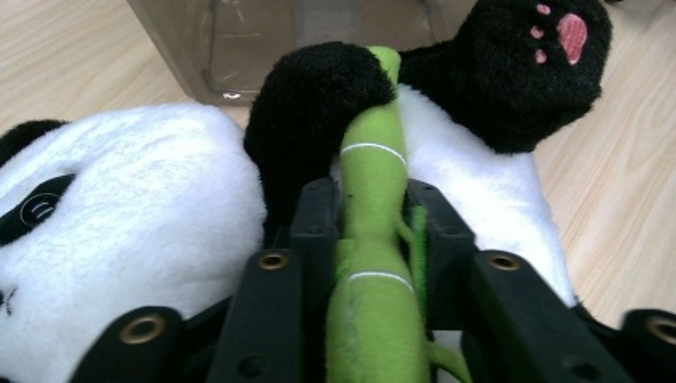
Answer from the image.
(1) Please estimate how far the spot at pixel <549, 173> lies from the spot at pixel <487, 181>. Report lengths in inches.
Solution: roughly 5.9 in
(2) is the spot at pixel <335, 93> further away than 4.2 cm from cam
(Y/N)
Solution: Y
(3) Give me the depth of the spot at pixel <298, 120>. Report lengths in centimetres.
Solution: roughly 10.4 cm
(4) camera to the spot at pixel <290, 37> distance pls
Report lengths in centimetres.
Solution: roughly 25.3 cm
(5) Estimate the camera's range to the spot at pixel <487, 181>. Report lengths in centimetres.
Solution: roughly 10.8 cm
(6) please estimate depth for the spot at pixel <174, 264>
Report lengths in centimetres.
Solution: roughly 8.3 cm
